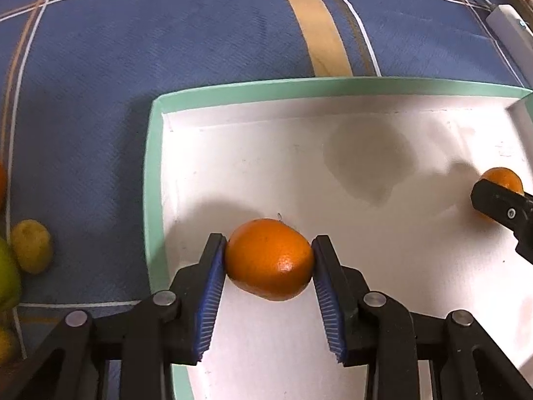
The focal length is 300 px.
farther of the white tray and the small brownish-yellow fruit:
white tray
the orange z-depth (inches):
4.0
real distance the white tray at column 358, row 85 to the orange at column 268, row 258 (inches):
3.9
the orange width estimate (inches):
1.3
